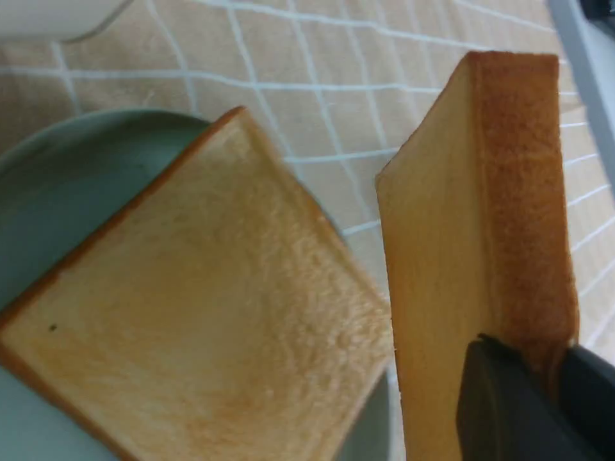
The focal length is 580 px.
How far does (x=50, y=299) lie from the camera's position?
160mm

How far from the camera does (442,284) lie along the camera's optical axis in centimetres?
15.0

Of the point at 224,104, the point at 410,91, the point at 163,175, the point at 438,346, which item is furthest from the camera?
the point at 410,91

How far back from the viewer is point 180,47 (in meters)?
0.25

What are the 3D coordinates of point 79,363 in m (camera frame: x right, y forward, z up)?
(-0.064, 0.162, -0.038)

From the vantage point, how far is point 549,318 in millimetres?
116

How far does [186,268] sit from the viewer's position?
187mm

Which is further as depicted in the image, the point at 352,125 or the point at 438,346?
the point at 352,125

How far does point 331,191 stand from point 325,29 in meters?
0.10

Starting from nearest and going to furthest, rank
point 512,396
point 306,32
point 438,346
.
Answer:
point 512,396 < point 438,346 < point 306,32

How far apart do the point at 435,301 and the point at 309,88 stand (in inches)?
7.18

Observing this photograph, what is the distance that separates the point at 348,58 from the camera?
13.56 inches

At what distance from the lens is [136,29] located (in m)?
0.23

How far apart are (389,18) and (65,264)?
0.992 feet

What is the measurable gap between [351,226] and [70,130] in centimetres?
15.6

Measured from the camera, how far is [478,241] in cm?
12.3

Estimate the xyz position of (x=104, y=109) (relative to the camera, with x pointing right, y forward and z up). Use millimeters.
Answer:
(-74, 209, 44)

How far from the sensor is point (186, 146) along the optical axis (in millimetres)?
203

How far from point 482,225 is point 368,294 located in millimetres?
130

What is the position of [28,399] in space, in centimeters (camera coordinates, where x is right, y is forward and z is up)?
(-7.8, 16.2, -4.8)

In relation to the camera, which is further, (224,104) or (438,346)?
(224,104)

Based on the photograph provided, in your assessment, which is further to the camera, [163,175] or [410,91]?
[410,91]

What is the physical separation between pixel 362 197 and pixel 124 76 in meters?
0.14
